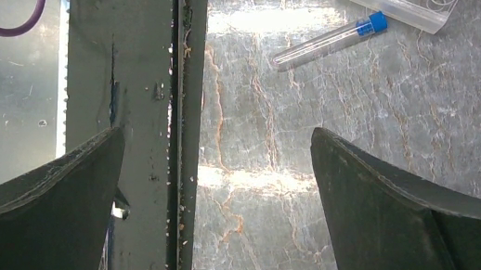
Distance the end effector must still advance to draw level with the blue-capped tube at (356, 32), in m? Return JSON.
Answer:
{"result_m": 0.118}
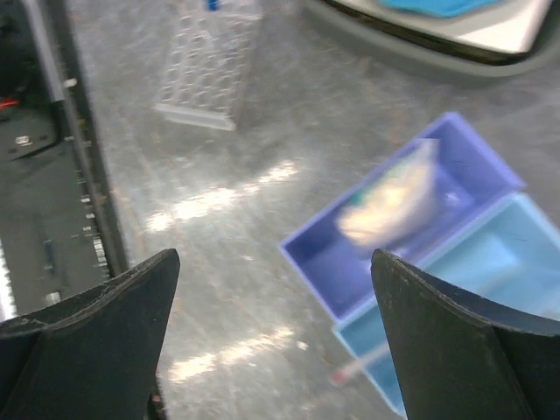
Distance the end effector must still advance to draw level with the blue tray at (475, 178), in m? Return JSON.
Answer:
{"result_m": 0.120}
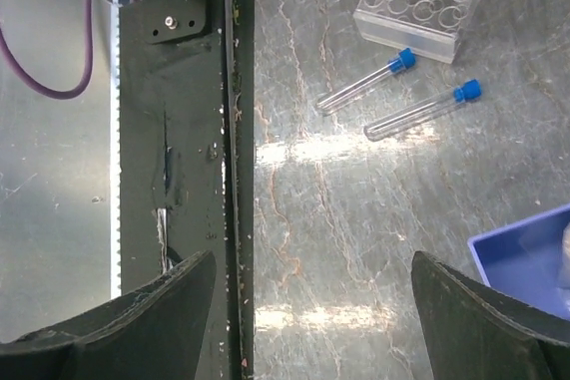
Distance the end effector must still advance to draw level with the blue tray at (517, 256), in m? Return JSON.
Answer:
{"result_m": 0.066}
